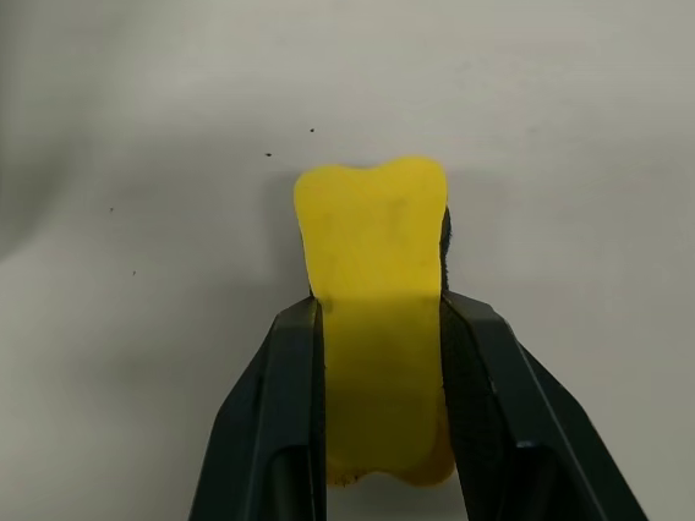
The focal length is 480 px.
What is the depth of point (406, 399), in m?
0.090
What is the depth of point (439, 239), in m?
0.099
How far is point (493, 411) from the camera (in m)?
0.066
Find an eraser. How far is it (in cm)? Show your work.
Pixel: (377, 306)
Edges: (369, 168), (380, 471)
Span in the image = sqrt((380 - 369)^2 + (471 - 168)^2) = 303 px
True span ≈ 6.0 cm
Depth = focal length * true span / span in the image = 480 * 6.0 / 303 = 9.5 cm
